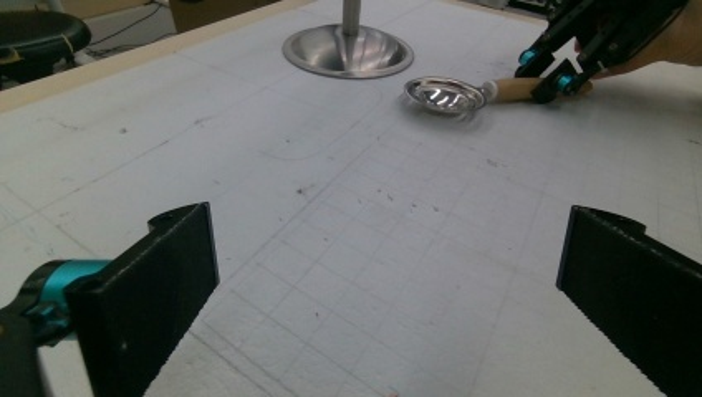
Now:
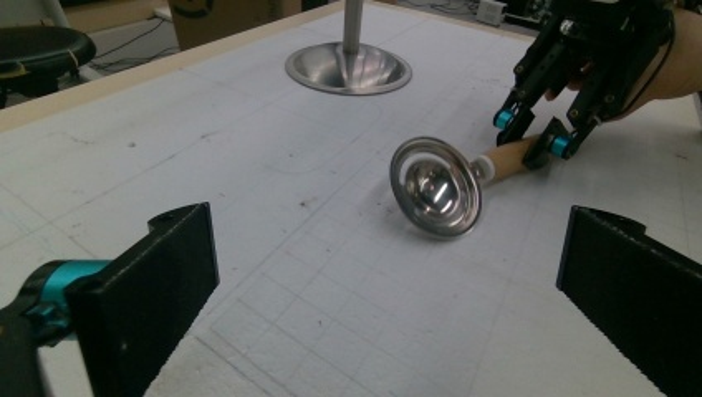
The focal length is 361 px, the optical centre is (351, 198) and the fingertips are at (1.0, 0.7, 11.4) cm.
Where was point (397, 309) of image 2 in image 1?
[397, 300]
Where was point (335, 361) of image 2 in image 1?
[332, 355]
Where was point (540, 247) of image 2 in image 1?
[546, 235]
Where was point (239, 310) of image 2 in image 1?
[232, 301]
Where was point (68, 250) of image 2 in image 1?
[55, 240]
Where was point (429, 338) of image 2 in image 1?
[431, 330]
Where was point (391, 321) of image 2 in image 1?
[391, 313]
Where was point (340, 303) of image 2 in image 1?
[338, 294]
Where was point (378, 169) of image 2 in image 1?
[378, 155]
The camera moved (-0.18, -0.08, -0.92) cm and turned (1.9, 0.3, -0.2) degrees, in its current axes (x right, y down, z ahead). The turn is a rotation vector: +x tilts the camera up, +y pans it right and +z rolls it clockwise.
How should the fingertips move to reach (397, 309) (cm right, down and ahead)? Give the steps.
Same point in image 1: (397, 300)
Lens distortion: small
Corrected for the turn = (397, 300) rotated by (-1.9, -0.3, 0.2) degrees = (395, 313)
Parallax in y = 313 - 309 = 4 px, too small to triangulate
Estimated depth ≈ 19.0 cm
Right of the camera = (x - centre x) · depth / focal length = (397 - 351) · 19.0 / 361 = 2.4 cm
Down from the camera = (y - centre y) · depth / focal length = (309 - 198) · 19.0 / 361 = 5.8 cm
Offset = (right, down, depth) - fingertips = (2.4, 5.8, 19.0) - (1.0, 0.7, 11.4) = (1.4, 5.1, 7.6) cm
Would closing now pinch that exact spot? no
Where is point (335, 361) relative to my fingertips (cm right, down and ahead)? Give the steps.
Same point in image 1: (332, 355)
Lens distortion: small
Corrected for the turn = (332, 355) rotated by (-1.9, -0.3, 0.2) degrees = (329, 369)
Parallax in y = 369 - 361 = 8 px, too small to triangulate
Estimated depth ≈ 16.8 cm
Right of the camera = (x - centre x) · depth / focal length = (335 - 351) · 16.8 / 361 = -0.7 cm
Down from the camera = (y - centre y) · depth / focal length = (361 - 198) · 16.8 / 361 = 7.6 cm
Offset = (right, down, depth) - fingertips = (-0.7, 7.6, 16.8) - (1.0, 0.7, 11.4) = (-1.7, 6.9, 5.4) cm
Would closing now pinch that exact spot? no
